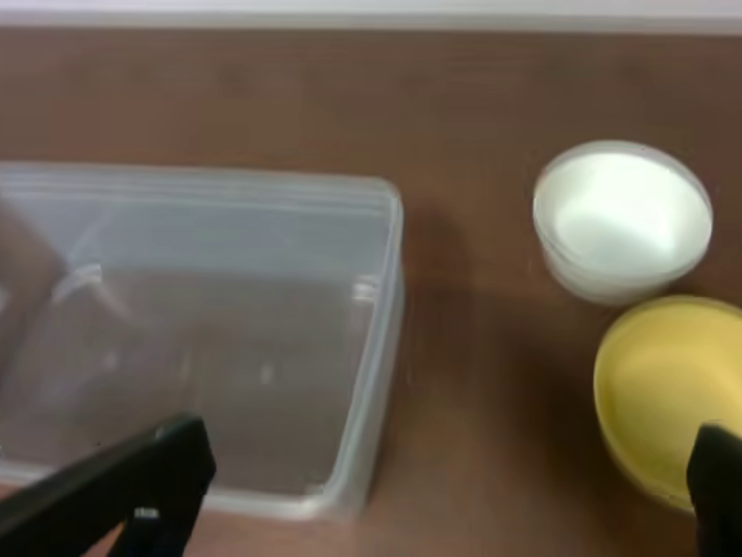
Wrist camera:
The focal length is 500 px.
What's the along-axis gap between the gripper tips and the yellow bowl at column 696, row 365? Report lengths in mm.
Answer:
201 mm
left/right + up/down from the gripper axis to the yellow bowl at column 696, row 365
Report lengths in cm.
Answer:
16.4 cm right and 11.7 cm down
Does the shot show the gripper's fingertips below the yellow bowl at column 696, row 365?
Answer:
yes
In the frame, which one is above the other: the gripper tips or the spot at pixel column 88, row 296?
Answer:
the spot at pixel column 88, row 296
